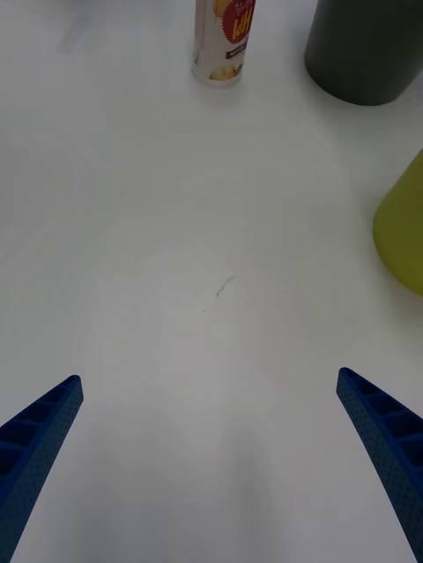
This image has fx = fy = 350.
(1) What depth does the camera see the point at pixel (x=225, y=40) at in inches?
Solution: About 15.1in.
(2) What's the range from the camera to pixel (x=264, y=449) in inches?
Solution: About 11.4in.
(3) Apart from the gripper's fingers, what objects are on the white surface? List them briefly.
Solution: a printed canister, a dark gray container, a yellow-green rounded object
(4) Out of the gray bin at pixel (x=366, y=48) and pixel (x=124, y=447), which one is the farther away?
Solution: The gray bin at pixel (x=366, y=48).
(5) What's the depth of pixel (x=336, y=178) in this frame in inches?
Solution: About 16.3in.
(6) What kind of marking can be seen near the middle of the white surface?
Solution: a small dark scuff or scratch
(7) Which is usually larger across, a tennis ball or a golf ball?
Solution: a tennis ball
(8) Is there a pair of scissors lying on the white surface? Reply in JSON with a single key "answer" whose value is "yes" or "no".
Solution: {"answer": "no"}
